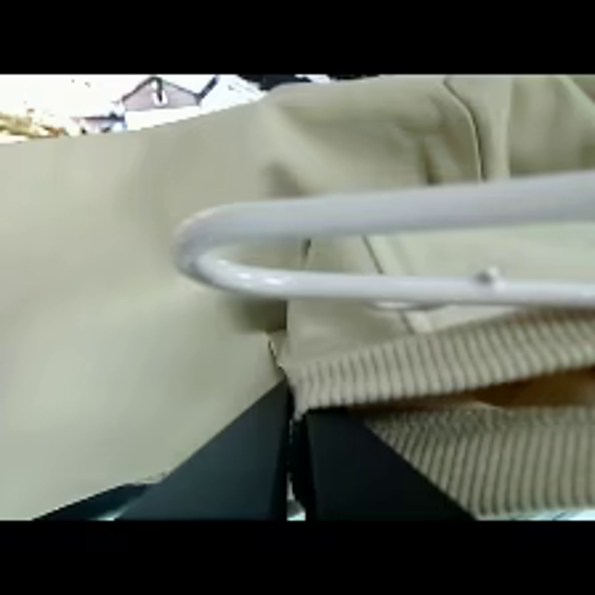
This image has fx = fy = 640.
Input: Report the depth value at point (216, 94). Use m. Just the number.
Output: 0.276
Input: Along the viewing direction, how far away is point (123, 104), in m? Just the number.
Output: 0.264
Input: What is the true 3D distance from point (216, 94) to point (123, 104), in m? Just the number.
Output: 0.040
